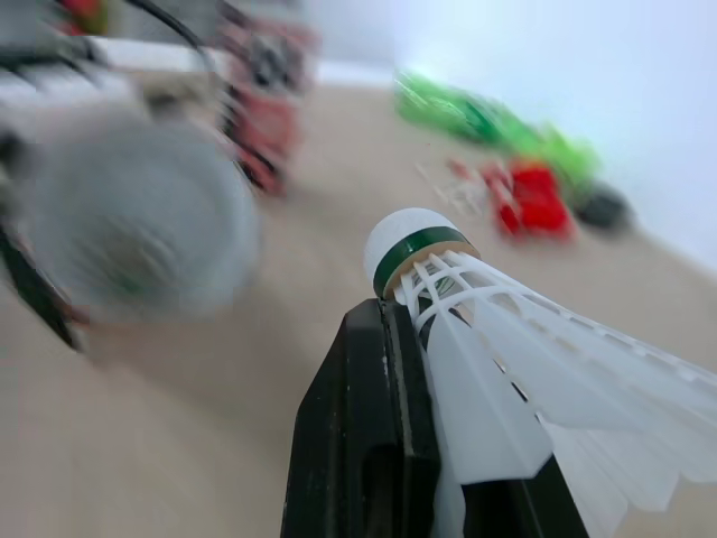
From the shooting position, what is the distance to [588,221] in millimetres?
547

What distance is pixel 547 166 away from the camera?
56.5 centimetres

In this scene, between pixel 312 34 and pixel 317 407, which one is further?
pixel 312 34

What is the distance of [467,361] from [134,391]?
219mm

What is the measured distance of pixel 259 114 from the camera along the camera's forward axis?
0.35m

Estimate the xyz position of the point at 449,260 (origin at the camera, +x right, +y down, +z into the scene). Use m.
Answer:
(0.019, -0.002, 0.093)

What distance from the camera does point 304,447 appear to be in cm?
6.1

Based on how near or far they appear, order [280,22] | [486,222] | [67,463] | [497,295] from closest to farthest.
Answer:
[497,295] < [67,463] < [280,22] < [486,222]

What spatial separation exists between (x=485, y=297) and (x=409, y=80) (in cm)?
66.3

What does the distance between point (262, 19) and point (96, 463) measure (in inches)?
11.69

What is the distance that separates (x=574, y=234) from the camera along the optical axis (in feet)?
1.66

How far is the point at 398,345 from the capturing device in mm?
69

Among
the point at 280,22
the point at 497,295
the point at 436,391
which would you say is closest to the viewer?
the point at 436,391

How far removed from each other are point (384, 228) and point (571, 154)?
58.1 cm

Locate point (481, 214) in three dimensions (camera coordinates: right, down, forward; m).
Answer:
(0.133, -0.061, 0.479)

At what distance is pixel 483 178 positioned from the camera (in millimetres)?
556

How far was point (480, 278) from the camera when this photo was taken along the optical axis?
87 mm

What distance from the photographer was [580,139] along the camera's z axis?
0.65m

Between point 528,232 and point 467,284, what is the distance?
16.94 inches

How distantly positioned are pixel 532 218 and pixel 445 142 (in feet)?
0.69

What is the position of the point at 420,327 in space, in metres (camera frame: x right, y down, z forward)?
(0.010, 0.010, 0.076)

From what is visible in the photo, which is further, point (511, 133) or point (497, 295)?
point (511, 133)

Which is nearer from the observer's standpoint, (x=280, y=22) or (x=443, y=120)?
(x=280, y=22)
